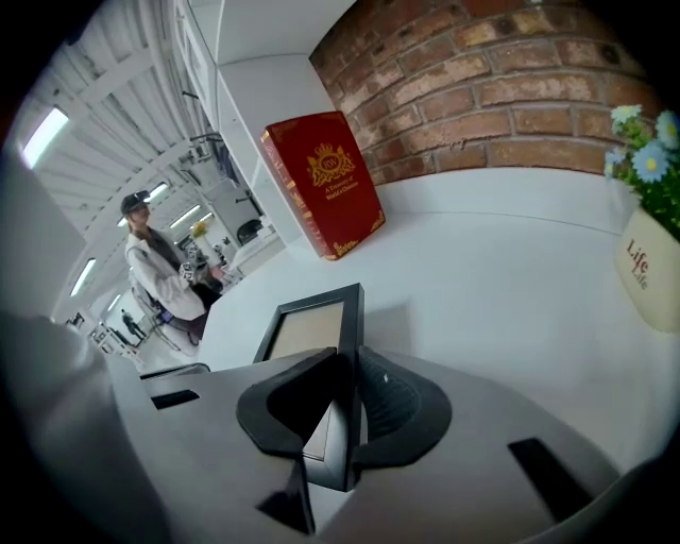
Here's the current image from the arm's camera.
is the spot at (352, 138) behind the spot at (251, 226) depth-wise
a. No
b. Yes
=> a
How far is it from the spot at (352, 138) over to the spot at (206, 194)?
a. 3227mm
b. 1317mm
c. 2061mm
=> a
which is deeper the spot at (284, 291) or the spot at (206, 194)
a. the spot at (206, 194)
b. the spot at (284, 291)
=> a
What depth does the camera see the spot at (349, 259) at?
a. 184mm
b. 304mm
=> b
